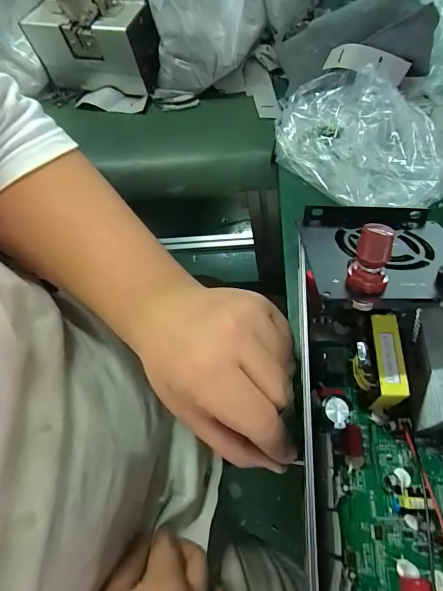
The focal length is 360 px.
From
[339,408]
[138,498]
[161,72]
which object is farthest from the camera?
[161,72]

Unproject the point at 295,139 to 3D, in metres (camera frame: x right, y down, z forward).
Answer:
(0.076, -0.161, 0.349)

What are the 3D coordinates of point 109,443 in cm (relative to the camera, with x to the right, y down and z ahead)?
(-7.5, 9.9, 28.0)

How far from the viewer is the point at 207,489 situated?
0.36m

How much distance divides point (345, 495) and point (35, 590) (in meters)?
0.17

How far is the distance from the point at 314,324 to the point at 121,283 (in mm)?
140

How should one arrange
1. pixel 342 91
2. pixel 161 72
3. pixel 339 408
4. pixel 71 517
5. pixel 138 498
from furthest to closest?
pixel 161 72 → pixel 342 91 → pixel 138 498 → pixel 71 517 → pixel 339 408

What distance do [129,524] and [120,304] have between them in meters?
0.16

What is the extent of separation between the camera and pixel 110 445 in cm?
28.0

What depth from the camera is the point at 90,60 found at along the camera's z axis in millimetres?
395

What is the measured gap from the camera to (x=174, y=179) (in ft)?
1.27

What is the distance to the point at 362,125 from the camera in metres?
0.31

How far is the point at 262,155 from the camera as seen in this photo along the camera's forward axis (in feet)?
1.18

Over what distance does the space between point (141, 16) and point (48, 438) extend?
1.303 ft

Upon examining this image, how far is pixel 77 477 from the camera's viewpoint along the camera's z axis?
256 millimetres

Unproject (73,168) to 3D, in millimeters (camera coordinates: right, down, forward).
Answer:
(-111, -100, 283)

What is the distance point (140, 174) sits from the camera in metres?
0.40

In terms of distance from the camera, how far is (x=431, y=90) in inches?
13.86

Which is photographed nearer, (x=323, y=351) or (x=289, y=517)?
(x=323, y=351)

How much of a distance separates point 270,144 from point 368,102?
10.3 cm

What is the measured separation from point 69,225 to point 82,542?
19.9 centimetres

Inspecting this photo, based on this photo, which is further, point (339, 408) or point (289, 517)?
point (289, 517)

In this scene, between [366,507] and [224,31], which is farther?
[224,31]
